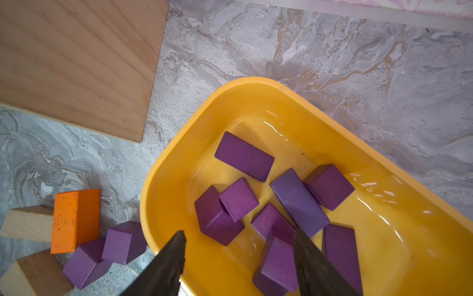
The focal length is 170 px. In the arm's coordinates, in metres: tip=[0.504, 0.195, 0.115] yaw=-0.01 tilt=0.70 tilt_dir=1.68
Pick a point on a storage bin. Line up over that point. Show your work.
Storage bin: at (179, 164)
Spot straight below the gripper: (244, 219)
Error right in the image ≈ -0.063 m
Error up in the image ≈ 0.047 m
Image right, in the arm's axes = (cos(yaw), sin(yaw)) = (cos(-0.01), sin(-0.01)) = (1.000, -0.010)
Image up, in the arm's axes = (-sin(yaw), cos(yaw)) = (0.010, 1.000)
Move = error right · image right + error up · image up = -0.063 · (1.000, -0.010) + 0.047 · (0.010, 1.000) = (-0.063, 0.048) m
Target = tip + move = (0.504, 0.195) + (-0.063, 0.048) = (0.441, 0.243) m
Distance to move = √((-0.063)² + 0.048²) = 0.079 m
Lined up before moving (within 0.02 m)? 0.079 ≥ 0.02, so no
